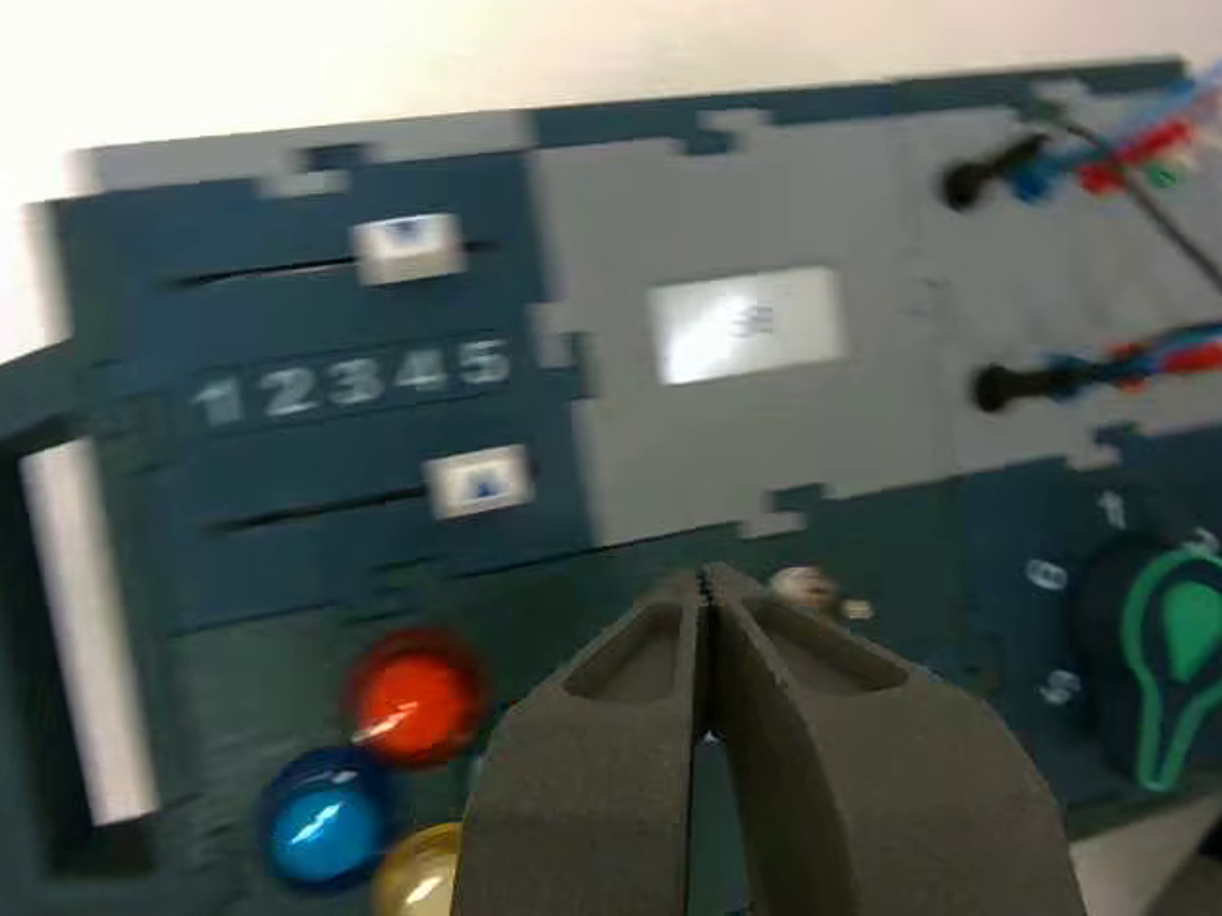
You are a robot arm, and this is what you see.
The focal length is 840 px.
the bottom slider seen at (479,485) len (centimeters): 2.3
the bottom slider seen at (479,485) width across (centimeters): 1.5
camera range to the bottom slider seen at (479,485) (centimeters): 19.7
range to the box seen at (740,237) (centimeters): 21.4
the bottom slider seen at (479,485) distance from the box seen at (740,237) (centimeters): 9.0
